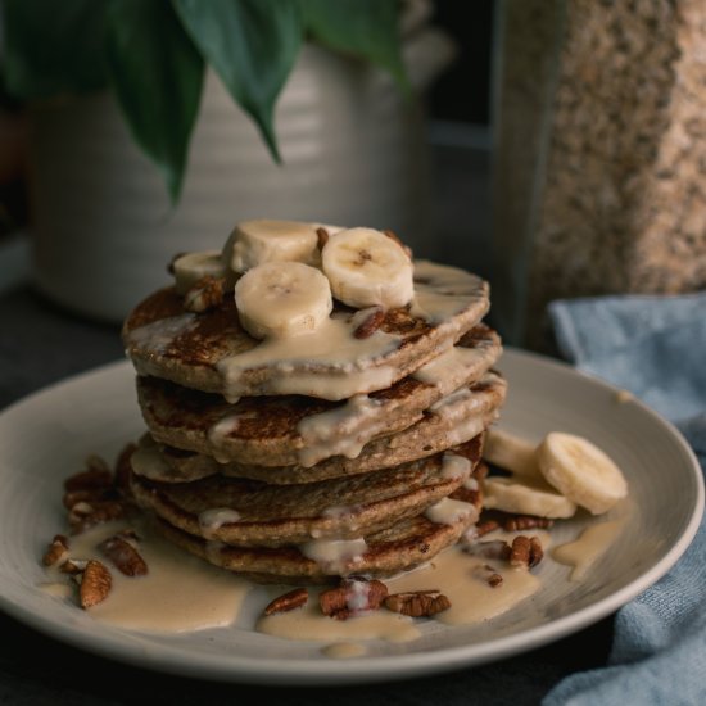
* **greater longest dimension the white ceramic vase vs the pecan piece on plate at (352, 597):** white ceramic vase
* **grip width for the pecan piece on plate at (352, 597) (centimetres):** 1.0
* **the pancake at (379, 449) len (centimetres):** 10.8
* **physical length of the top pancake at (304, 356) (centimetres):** 10.4
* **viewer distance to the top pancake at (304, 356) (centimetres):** 51.9
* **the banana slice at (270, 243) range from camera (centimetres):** 55.4
